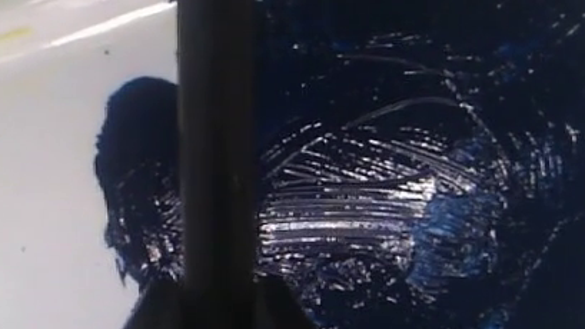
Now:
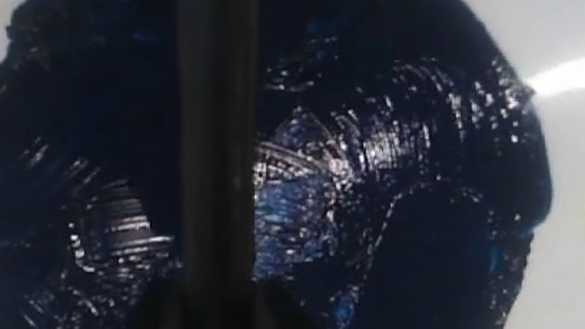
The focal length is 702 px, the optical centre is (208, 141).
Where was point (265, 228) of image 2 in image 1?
[427, 240]
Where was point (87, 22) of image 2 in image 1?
[292, 29]
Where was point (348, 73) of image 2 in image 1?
[532, 97]
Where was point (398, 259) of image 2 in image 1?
[554, 283]
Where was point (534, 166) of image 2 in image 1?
out of view
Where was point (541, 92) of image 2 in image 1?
out of view
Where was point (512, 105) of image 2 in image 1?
out of view
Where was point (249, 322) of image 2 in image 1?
on the gripper
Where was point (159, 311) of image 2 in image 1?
on the gripper
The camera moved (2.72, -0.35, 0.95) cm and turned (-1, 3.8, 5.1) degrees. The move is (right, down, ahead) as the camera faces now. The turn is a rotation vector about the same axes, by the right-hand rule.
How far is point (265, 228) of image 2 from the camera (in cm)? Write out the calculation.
Same point in image 1: (427, 240)
Lens distortion: small
Without the rotation = (427, 240) rotated by (1, -3.8, -5.1) degrees = (384, 208)
Parallax in x = 384 - 265 = 119 px
Pixels from centre = 384 - 208 = 176 px
Depth = (focal length * move right - pixels from centre * move ahead) / parallax = (702 * 2.72 - 176 * 0.95) / 119 = (1909.44 - 167.2) / 119 = 1742.24 / 119 = 14.6 cm
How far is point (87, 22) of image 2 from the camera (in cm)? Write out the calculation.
Same point in image 1: (292, 29)
Lens distortion: small
Without the rotation = (292, 29) rotated by (1, -3.8, -5.1) degrees = (235, 12)
Parallax in x = 235 - 87 = 148 px
Pixels from centre = 235 - 208 = 27 px
Depth = (focal length * move right - pixels from centre * move ahead) / parallax = (702 * 2.72 - 27 * 0.95) / 148 = (1909.44 - 25.65) / 148 = 1883.79 / 148 = 12.7 cm
